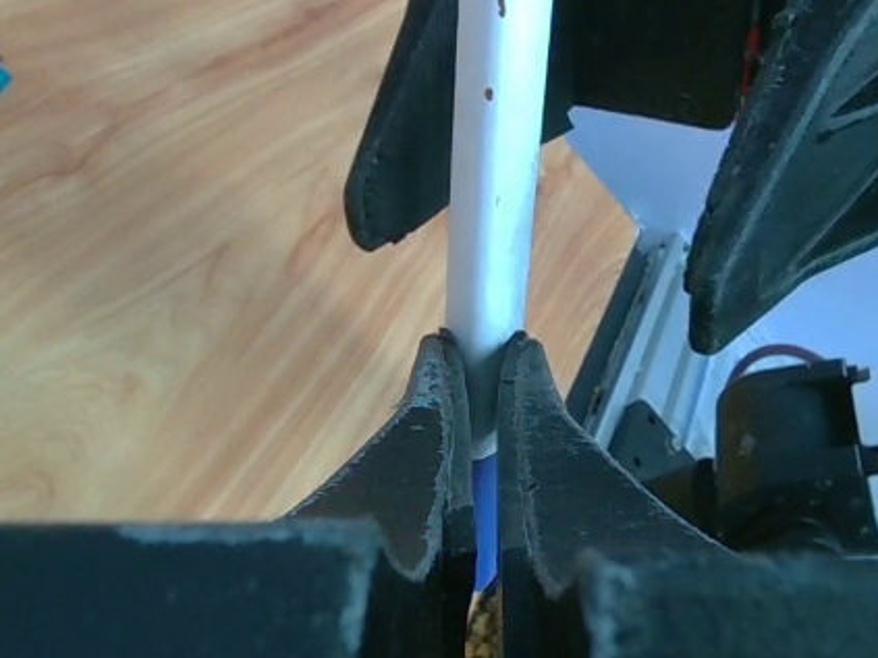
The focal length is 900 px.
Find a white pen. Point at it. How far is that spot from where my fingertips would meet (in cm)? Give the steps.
Where the fingertips would meet: at (489, 358), depth ~ 14.9 cm
White pen: at (505, 121), depth ~ 12.2 cm
Ahead = object depth - fingertip depth = 12.2 - 14.9 = -2.7 cm
Right of the fingertips ~ 0.2 cm
Down from the fingertips ~ -3.5 cm
Total distance = sqrt(ahead**2 + right**2 + down**2) = sqrt((-2.7)**2 + 0.2**2 + (-3.5)**2) = 4.4 cm
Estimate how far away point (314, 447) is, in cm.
37.3
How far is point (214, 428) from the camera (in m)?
0.34
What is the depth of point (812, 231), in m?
0.14
